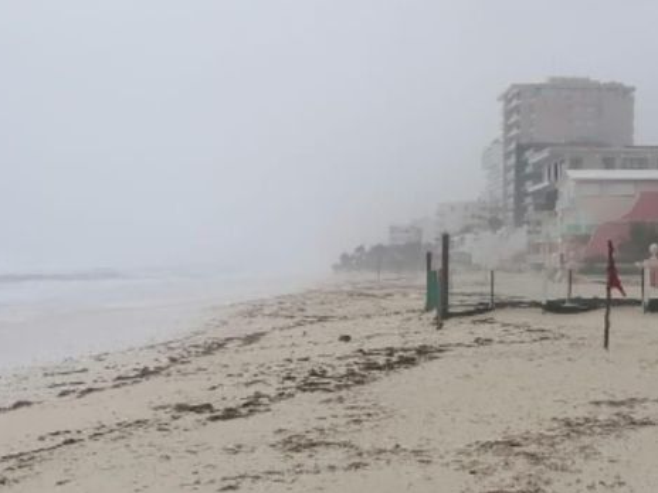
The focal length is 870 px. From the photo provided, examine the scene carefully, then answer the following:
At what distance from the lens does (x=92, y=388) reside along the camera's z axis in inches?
515

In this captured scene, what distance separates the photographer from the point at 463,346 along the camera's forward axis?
48.1 feet

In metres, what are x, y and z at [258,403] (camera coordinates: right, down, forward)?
(-0.79, 1.79, 9.93)

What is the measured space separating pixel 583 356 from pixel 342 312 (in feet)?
55.5

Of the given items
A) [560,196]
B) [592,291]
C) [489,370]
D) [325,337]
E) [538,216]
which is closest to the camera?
[489,370]

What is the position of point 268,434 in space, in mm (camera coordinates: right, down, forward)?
(-544, 1727, 7965)

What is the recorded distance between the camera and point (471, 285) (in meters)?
37.9

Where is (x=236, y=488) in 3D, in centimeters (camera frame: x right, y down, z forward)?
(-64, 169, 605)

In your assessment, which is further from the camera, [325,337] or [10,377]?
[325,337]

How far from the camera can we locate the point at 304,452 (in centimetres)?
708

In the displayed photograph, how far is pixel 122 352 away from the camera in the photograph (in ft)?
62.4

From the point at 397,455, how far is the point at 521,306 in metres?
14.5

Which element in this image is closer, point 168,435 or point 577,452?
point 577,452

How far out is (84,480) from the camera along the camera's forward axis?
6.75 metres

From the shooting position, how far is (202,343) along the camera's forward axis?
1985 centimetres

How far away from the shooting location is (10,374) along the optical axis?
52.8 feet

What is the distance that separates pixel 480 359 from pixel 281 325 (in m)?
12.6

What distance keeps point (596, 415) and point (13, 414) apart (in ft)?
23.7

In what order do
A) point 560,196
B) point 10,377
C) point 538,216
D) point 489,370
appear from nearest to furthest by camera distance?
point 489,370 → point 10,377 → point 560,196 → point 538,216

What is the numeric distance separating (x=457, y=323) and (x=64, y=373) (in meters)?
8.31

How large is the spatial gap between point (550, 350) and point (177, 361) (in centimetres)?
675

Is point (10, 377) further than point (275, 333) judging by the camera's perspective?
No

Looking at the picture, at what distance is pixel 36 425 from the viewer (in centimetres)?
1002
